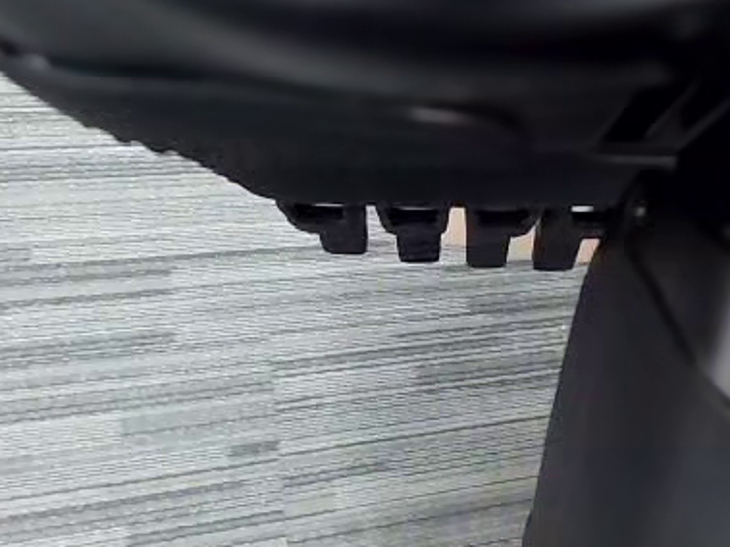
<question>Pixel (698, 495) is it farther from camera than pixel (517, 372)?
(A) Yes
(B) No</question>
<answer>B</answer>
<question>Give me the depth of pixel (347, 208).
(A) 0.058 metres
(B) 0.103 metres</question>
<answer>B</answer>
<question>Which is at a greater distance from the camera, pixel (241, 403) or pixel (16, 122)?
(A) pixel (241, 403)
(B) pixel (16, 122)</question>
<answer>B</answer>
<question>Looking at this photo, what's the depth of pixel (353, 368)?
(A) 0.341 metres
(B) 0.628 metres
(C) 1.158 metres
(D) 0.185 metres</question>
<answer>B</answer>
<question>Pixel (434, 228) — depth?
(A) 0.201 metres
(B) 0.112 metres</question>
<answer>B</answer>
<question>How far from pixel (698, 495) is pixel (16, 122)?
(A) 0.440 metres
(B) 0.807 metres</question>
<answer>B</answer>
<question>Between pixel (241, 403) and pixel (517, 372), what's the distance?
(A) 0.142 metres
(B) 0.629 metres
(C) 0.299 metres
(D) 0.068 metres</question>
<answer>C</answer>
